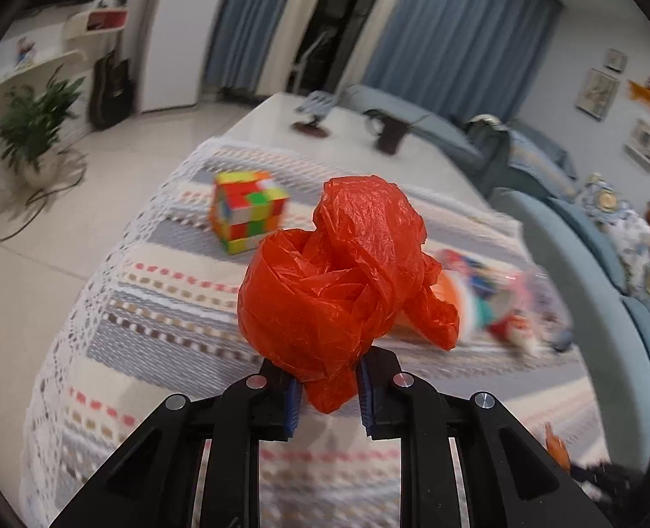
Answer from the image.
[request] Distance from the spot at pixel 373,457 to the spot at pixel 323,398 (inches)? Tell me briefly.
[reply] roughly 4 inches
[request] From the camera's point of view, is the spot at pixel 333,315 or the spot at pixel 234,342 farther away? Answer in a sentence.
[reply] The spot at pixel 234,342 is more distant.
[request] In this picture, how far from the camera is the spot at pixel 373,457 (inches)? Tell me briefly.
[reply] About 6 inches.
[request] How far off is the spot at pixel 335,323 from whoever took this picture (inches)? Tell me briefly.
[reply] Roughly 3 inches.
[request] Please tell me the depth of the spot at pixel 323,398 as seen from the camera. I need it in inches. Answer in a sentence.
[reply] It's about 4 inches away.
